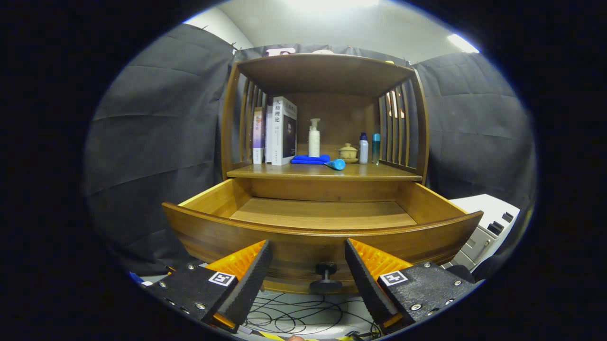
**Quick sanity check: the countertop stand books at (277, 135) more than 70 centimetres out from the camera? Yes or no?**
No.

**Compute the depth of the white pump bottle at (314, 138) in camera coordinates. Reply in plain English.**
The white pump bottle at (314, 138) sits about 57 centimetres away.

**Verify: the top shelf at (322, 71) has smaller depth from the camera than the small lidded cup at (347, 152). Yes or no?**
Yes.

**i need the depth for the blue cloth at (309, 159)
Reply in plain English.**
Somewhere near 56 centimetres.

